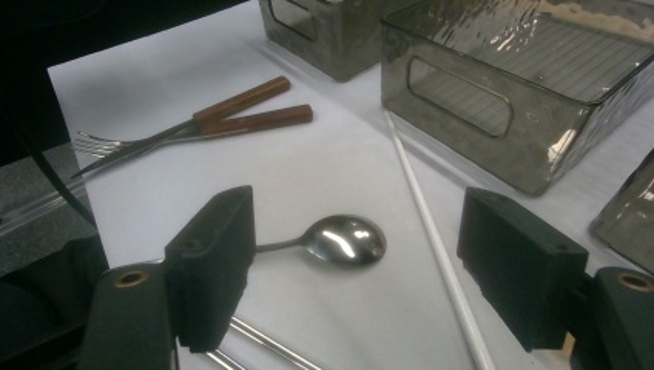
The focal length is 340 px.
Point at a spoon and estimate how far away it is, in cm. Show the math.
Pixel: (340, 238)
Opposite edges: (319, 257), (325, 217)
Span in pixels = sqrt((325 - 319)^2 + (257 - 217)^2) = 40 px
True span: about 2.5 cm
Depth = focal length * true span / span in pixels = 340 * 2.5 / 40 = 21.2 cm
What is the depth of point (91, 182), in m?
0.272
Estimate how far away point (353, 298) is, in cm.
18.8
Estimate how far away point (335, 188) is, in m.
0.243
